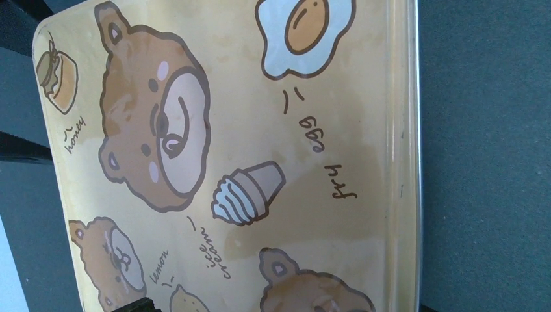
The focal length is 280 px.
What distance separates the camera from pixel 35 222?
0.367 metres

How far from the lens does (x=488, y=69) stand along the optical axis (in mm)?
111

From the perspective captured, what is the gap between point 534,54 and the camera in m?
0.104

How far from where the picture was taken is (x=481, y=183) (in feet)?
0.393

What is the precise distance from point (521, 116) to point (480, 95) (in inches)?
0.65

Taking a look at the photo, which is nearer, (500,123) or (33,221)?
(500,123)

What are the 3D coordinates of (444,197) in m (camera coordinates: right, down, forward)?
(0.076, 0.018, 0.128)

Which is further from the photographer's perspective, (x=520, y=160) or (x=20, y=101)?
(x=20, y=101)

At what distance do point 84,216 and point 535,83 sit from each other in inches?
8.85

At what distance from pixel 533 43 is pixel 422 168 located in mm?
61

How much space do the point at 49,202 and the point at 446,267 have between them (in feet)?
1.329

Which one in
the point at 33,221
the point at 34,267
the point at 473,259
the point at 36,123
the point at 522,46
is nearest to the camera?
the point at 522,46

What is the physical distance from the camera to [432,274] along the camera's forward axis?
0.449ft

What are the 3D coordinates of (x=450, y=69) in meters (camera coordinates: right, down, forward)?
(0.072, -0.037, 0.118)

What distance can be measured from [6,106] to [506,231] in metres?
0.492

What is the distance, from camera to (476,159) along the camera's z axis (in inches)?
4.69

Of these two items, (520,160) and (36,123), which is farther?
(36,123)

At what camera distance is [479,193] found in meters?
0.121

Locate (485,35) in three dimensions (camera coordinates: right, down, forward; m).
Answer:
(0.081, -0.048, 0.110)

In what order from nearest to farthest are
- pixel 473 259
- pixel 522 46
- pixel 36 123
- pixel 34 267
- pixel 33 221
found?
pixel 522 46 < pixel 473 259 < pixel 36 123 < pixel 33 221 < pixel 34 267

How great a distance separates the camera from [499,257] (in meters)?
0.122

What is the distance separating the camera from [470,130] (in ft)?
0.387

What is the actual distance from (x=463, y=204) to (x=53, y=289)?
0.491 m
